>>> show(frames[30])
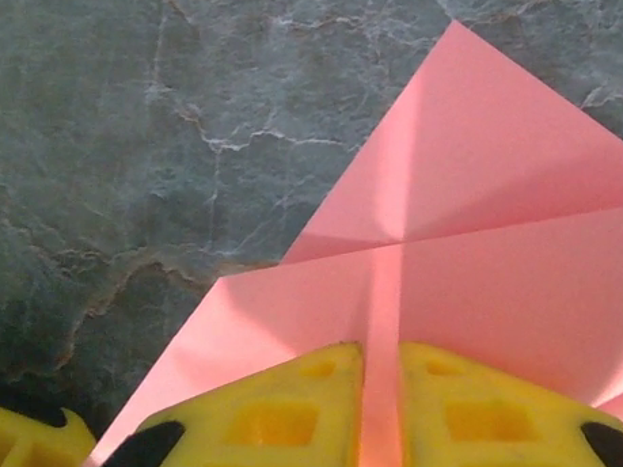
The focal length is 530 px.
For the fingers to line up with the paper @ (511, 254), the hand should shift 21mm right.
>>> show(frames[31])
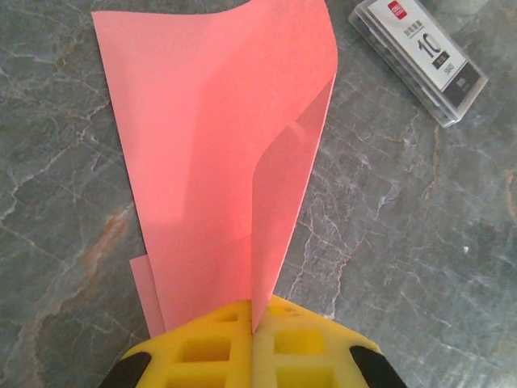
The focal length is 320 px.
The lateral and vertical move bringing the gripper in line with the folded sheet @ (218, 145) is 17mm left and 34mm up.
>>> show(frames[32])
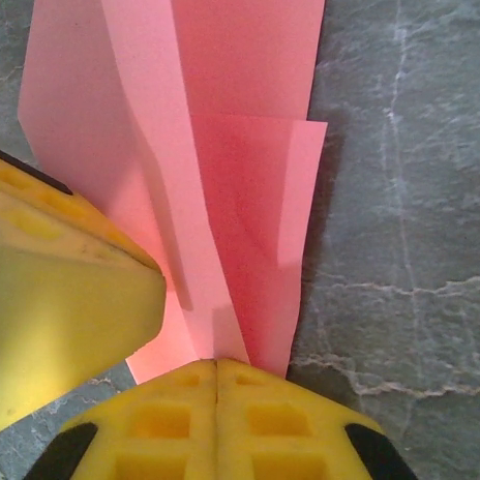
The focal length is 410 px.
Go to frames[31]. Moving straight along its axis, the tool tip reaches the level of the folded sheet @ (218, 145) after 55mm.
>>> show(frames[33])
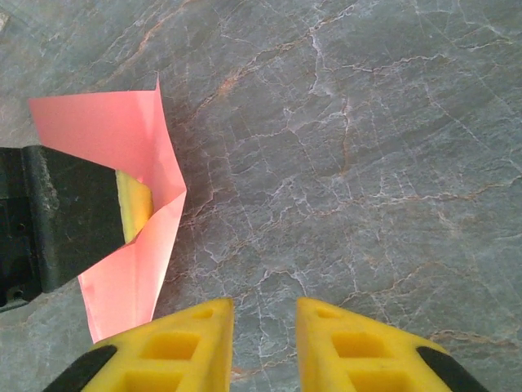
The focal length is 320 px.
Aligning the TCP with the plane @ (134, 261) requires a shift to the left.
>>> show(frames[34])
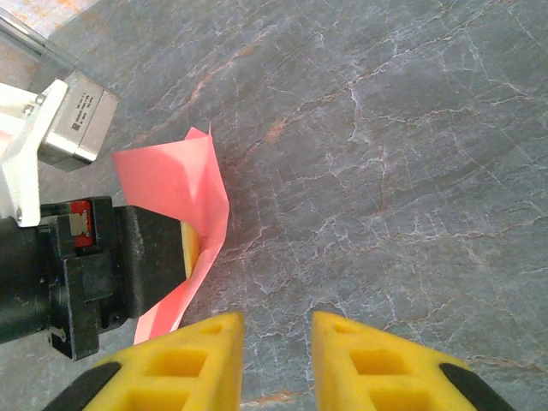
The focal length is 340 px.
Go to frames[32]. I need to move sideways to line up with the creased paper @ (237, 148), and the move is 3mm right.
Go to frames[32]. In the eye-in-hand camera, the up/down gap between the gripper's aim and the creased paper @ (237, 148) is 49mm up.
